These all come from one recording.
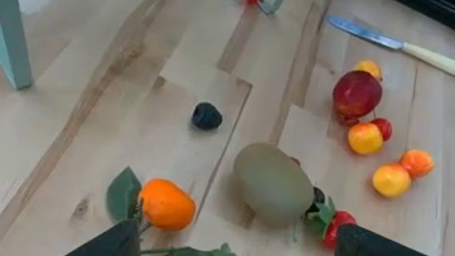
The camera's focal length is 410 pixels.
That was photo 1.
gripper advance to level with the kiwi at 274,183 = 199 millimetres.
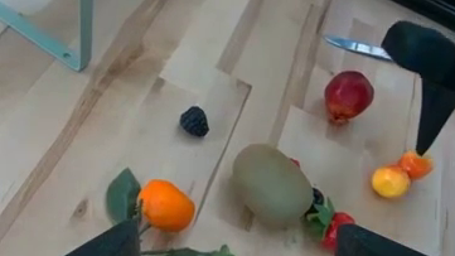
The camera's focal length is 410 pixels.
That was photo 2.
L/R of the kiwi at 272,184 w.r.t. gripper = Right.
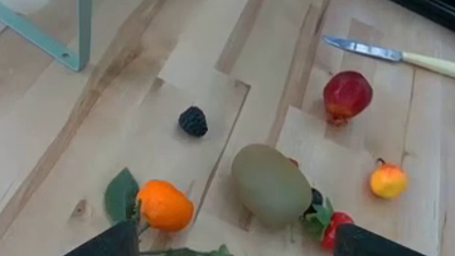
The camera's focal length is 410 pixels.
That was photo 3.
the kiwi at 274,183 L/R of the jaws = Right.
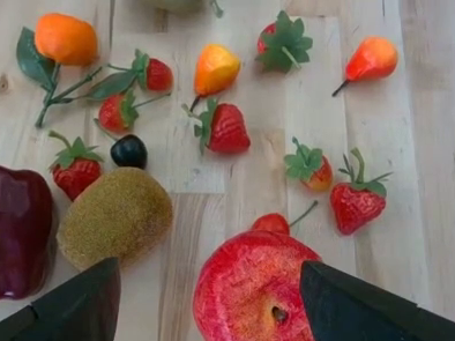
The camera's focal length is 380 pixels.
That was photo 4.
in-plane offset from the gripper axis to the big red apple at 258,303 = Right by 29 millimetres / down by 51 millimetres.
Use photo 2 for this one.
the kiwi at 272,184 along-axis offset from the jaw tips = 198 millimetres.
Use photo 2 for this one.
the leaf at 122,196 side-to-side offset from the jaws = Left by 73 millimetres.
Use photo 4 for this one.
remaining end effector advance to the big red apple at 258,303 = 60 millimetres.
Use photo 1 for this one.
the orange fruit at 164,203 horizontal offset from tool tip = Left by 37 millimetres.
